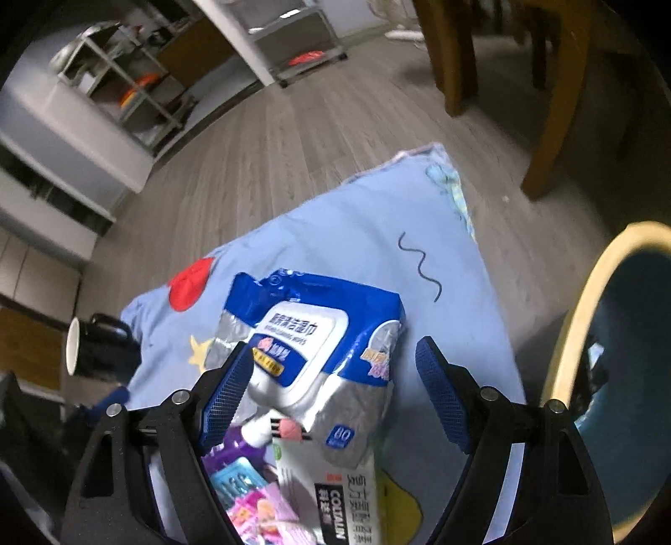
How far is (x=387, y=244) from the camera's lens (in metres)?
0.19

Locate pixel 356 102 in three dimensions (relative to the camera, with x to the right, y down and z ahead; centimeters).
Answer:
(6.2, -54.6, 67.5)

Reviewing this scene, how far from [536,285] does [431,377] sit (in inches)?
14.72

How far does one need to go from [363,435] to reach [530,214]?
0.47 metres

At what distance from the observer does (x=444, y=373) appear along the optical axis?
8.4cm

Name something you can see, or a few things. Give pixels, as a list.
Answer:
- yellow-rimmed blue bin (621, 344)

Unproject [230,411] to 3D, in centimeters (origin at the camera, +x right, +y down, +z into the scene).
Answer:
(-4.0, 5.1, 8.2)

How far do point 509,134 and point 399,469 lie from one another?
661mm

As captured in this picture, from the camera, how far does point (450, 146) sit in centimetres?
48.7

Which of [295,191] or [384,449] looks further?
[295,191]

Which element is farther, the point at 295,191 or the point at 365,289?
the point at 295,191

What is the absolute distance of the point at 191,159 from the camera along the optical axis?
1045 millimetres

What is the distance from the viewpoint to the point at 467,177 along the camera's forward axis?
0.45m

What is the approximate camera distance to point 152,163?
1.47 meters

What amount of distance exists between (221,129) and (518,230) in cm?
128.4

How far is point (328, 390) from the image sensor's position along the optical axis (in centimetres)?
11.1

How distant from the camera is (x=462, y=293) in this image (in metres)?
0.16

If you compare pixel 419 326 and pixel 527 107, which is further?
pixel 527 107
